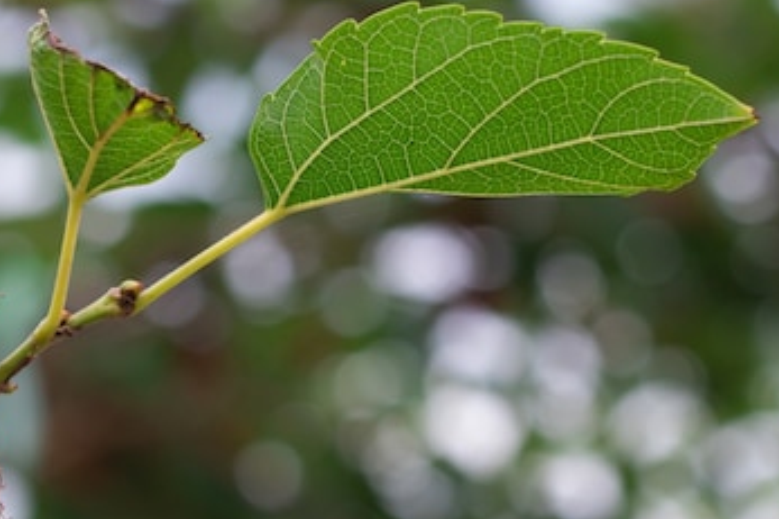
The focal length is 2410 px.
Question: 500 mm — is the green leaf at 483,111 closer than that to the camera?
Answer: yep

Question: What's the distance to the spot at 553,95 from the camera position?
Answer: 29.2 cm

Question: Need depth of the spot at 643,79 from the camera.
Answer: 28.9 cm

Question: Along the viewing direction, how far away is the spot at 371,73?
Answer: 29.5 cm

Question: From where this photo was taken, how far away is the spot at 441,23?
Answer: 29.1 cm

